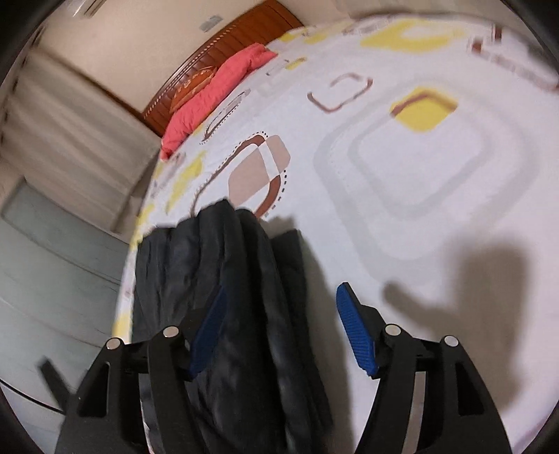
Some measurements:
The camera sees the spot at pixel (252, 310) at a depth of 13 centimetres.
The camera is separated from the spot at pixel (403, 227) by 15 centimetres.
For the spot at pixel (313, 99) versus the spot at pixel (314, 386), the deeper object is the spot at pixel (313, 99).
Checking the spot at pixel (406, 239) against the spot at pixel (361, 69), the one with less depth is the spot at pixel (406, 239).
